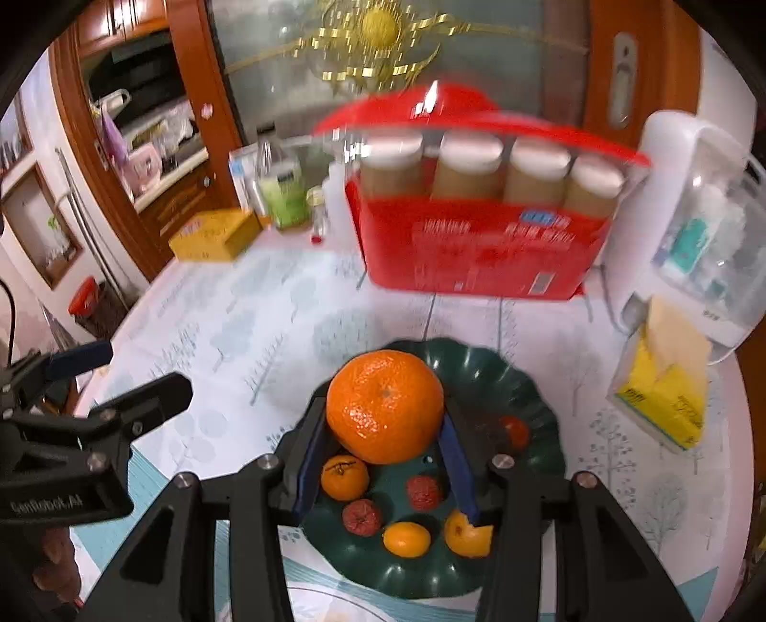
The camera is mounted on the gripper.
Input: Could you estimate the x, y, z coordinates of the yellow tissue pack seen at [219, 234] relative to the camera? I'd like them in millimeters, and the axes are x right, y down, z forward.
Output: (-284, -164, 427)
